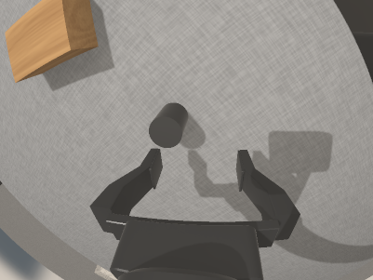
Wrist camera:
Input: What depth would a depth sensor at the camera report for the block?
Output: Roughly 10.8 cm.
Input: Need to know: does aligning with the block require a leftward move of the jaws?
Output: Yes.
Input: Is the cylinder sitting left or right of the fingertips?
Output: Confirmed: left.
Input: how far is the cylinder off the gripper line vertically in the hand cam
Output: Target offset 2.2 cm up.
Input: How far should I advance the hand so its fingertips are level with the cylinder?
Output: It's 1.2 cm.
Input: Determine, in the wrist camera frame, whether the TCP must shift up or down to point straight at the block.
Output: Shift up.
